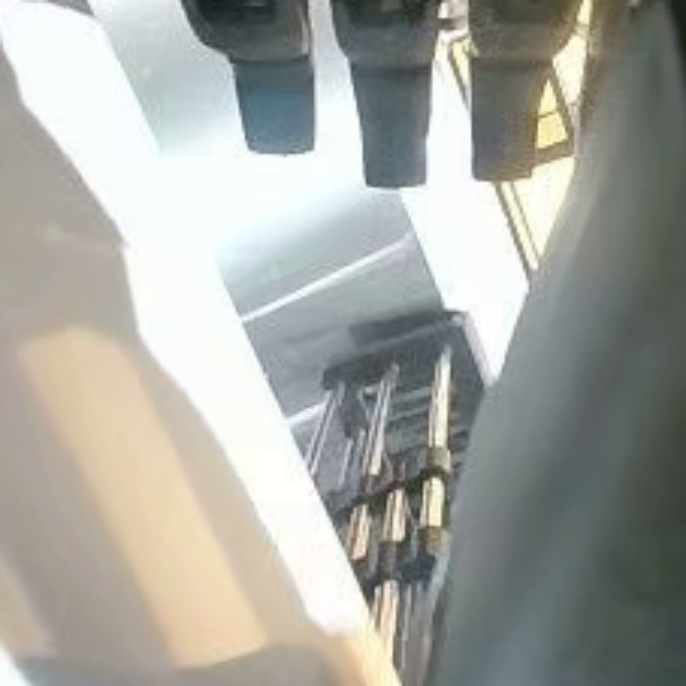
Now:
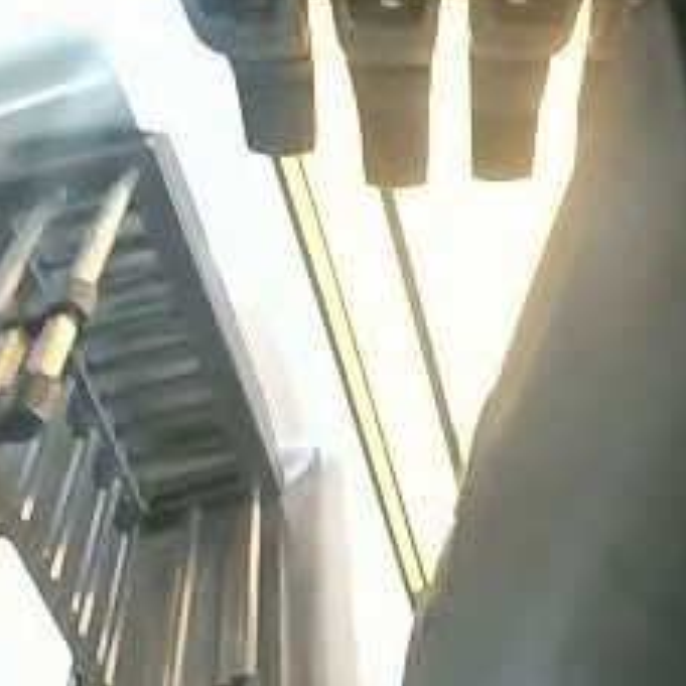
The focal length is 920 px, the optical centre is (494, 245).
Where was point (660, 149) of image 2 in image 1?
on the gripper
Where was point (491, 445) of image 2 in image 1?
on the gripper
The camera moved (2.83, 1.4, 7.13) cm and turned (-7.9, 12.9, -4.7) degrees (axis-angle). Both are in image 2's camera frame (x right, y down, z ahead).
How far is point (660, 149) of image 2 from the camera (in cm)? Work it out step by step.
Match in image 1: it moves with the camera, so can't triangulate
Depth by eye ≈ 6.0 cm
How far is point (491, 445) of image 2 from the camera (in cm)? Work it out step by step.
Match in image 1: it moves with the camera, so can't triangulate
Depth by eye ≈ 7.8 cm
